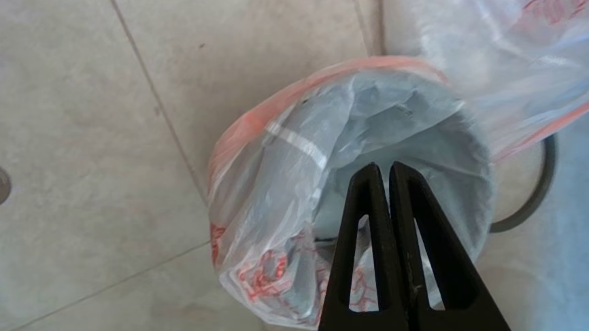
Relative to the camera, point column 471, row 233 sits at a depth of 42.9 cm.
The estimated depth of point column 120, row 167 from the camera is 61.5 cm.
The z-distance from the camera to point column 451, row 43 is 61.2 cm.
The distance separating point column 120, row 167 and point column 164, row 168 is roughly 5.4 cm.
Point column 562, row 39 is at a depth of 56.0 cm.
